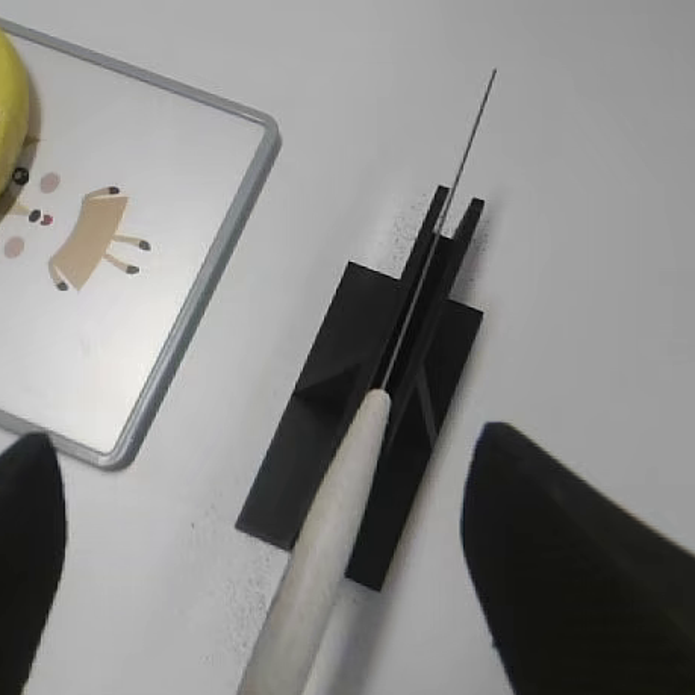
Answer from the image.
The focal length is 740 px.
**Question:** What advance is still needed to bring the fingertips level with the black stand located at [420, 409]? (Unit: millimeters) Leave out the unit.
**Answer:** 171

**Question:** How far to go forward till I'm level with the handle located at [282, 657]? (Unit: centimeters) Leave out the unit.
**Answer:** 6.4

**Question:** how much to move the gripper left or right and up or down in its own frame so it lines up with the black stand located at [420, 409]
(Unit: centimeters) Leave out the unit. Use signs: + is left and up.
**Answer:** [-6.8, -8.5]

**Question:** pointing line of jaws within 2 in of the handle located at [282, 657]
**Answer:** Nope

